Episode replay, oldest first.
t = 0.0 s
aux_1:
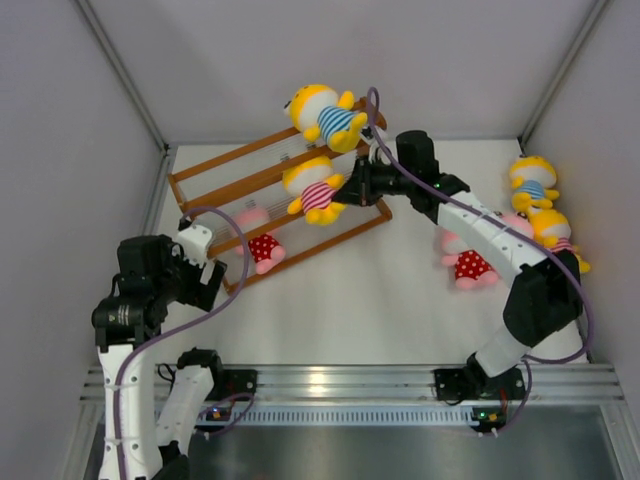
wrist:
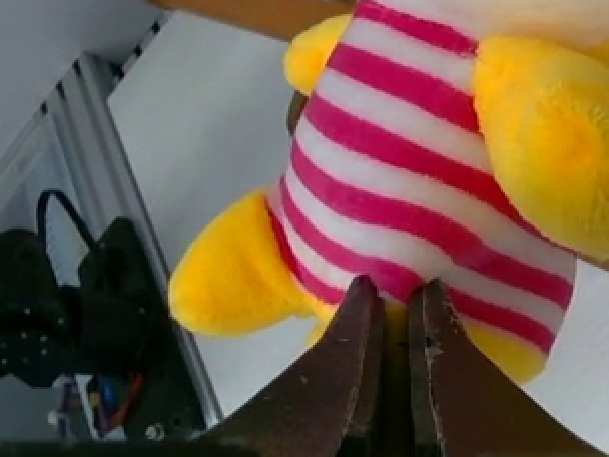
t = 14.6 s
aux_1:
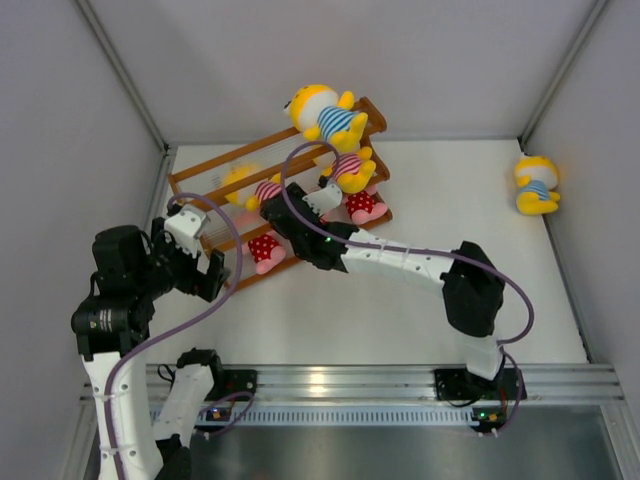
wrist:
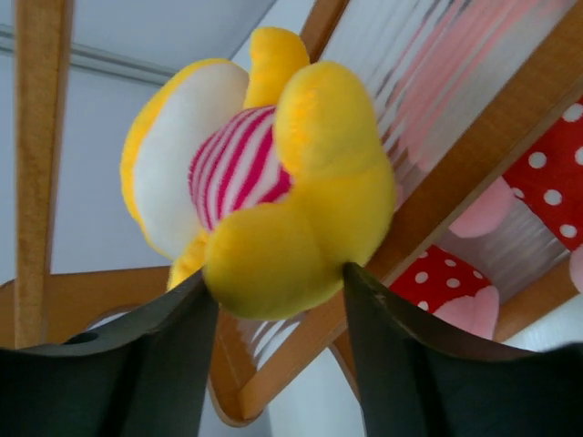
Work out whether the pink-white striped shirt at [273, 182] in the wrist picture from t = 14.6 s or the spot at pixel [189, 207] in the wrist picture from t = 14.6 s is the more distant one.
the spot at pixel [189, 207] in the wrist picture from t = 14.6 s

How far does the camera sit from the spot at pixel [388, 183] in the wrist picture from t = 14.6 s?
147 millimeters

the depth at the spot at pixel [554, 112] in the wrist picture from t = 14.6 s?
116 millimeters

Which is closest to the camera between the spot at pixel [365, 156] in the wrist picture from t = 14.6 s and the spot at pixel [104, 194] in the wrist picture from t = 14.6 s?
the spot at pixel [365, 156] in the wrist picture from t = 14.6 s

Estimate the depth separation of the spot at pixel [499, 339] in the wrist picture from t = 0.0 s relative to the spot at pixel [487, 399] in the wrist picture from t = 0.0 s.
57 millimeters

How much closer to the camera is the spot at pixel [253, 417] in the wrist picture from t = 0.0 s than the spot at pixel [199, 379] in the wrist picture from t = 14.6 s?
30 millimeters

